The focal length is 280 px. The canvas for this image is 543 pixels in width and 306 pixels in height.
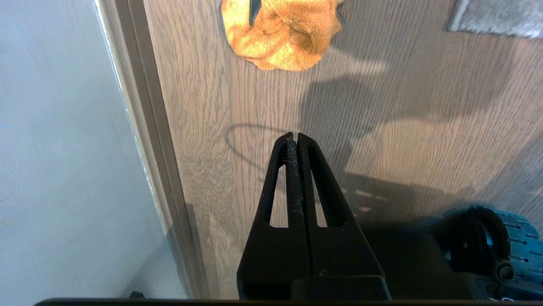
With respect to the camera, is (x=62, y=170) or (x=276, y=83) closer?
(x=62, y=170)

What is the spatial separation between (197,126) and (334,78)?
25.3 centimetres

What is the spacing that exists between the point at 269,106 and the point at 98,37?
0.246 m

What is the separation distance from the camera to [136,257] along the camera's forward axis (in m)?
0.510

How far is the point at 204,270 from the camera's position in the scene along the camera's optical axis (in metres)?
0.804

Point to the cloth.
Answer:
(282, 32)

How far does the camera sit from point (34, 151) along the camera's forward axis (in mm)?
282

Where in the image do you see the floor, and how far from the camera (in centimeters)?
(220, 127), 49.3 centimeters

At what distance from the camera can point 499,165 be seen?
0.448m

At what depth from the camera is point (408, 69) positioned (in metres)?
0.381

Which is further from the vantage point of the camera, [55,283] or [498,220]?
[498,220]

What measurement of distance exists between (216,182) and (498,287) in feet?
1.572

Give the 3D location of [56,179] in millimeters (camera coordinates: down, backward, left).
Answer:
(24, -315, 244)

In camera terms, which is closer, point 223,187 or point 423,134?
point 423,134

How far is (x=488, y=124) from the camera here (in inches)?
16.08

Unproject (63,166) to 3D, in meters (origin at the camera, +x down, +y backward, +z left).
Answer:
(0.010, -0.321, 0.241)

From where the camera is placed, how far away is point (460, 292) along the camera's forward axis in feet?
1.141

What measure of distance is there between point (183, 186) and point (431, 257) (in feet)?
1.599

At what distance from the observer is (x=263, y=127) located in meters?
0.481
